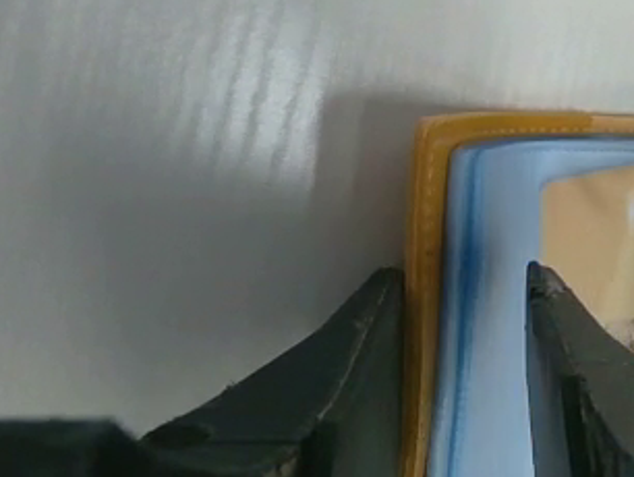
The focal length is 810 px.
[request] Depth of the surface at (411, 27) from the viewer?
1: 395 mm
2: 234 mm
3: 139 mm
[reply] 3: 139 mm
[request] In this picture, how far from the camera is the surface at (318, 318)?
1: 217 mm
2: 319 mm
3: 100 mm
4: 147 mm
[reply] 4: 147 mm
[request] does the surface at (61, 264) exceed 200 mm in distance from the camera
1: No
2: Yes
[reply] 1: No
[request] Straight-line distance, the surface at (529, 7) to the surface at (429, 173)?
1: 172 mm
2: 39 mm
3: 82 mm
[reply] 2: 39 mm
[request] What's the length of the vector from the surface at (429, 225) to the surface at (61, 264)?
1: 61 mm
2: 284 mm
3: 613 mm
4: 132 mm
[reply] 1: 61 mm
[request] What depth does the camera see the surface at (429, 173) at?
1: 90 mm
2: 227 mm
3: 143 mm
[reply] 3: 143 mm
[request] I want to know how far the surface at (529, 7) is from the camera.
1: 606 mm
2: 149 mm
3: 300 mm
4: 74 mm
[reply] 2: 149 mm
